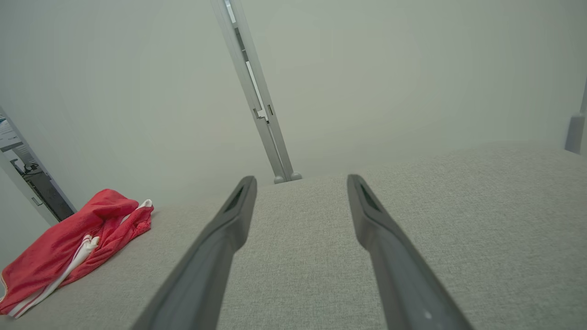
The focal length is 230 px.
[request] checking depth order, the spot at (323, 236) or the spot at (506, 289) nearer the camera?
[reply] The spot at (506, 289), I think.
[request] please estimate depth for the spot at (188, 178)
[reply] The camera is 0.889 m from the spot at (188, 178).
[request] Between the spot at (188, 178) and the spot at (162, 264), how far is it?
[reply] Looks like 0.587 m.
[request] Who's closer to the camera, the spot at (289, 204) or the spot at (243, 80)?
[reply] Pretty sure it's the spot at (289, 204).
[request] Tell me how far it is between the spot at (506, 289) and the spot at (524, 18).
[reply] That's roughly 0.766 m.
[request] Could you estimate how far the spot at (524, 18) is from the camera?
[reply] It's about 0.567 m away.
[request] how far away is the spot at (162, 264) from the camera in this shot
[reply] The camera is 0.349 m from the spot at (162, 264).
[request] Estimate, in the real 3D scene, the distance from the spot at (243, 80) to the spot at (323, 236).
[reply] They're about 0.586 m apart.
